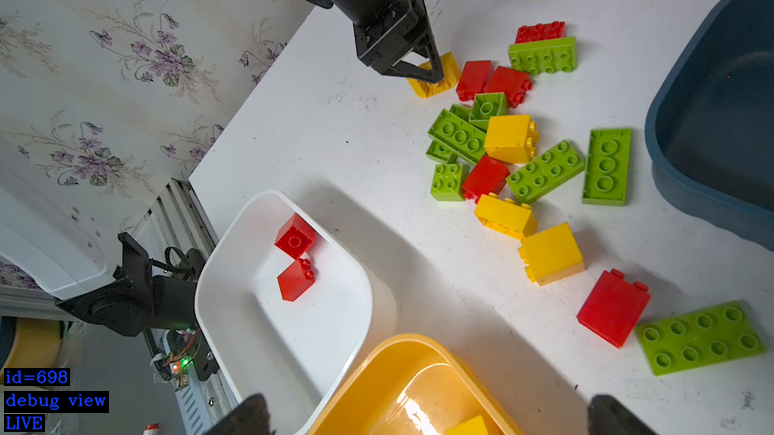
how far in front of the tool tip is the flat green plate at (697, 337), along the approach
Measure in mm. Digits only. 99
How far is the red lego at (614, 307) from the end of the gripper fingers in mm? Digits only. 183
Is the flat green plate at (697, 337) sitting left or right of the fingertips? right
